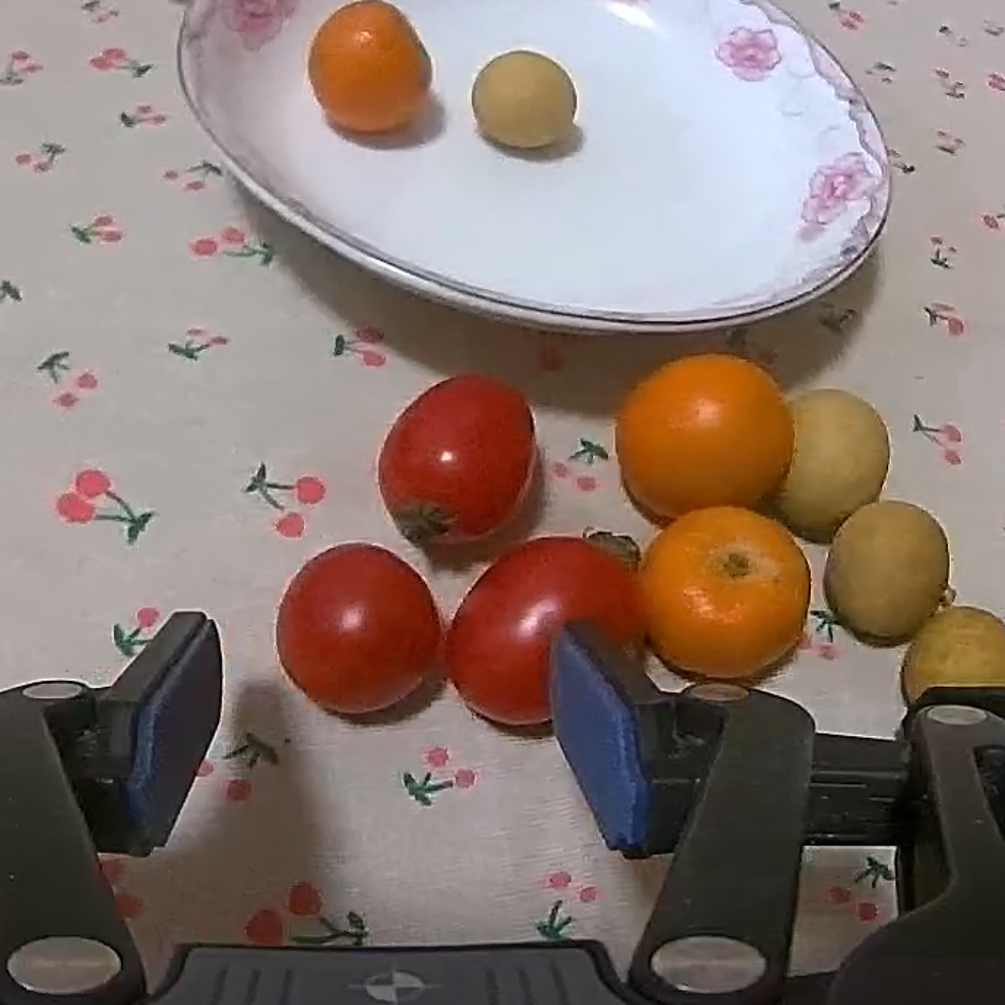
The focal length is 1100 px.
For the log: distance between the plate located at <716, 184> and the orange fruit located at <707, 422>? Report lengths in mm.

about 109 mm

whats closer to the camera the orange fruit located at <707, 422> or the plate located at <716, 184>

the orange fruit

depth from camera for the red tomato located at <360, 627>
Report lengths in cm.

about 17.9 cm

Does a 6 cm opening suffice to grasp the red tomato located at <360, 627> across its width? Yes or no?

yes

